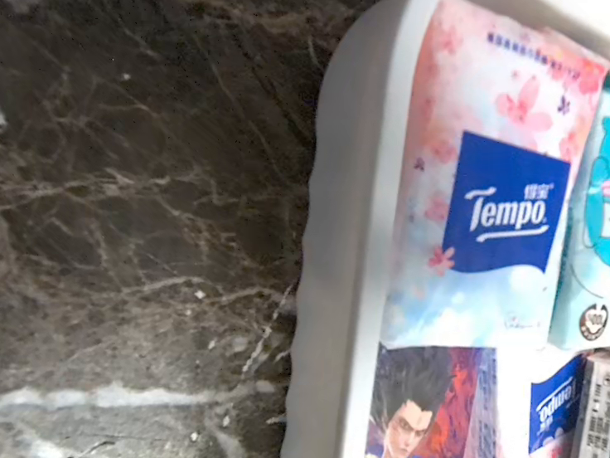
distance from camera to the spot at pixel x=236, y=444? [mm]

It's about 177 mm away.

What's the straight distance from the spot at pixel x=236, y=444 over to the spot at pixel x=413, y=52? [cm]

Roughly 12.2 cm in a straight line.

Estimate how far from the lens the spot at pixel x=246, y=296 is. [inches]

I'd say 6.8 in.

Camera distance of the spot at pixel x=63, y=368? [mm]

Depth: 159 mm.

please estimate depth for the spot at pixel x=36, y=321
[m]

Its depth is about 0.156 m.

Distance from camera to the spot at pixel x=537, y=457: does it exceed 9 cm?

Yes.

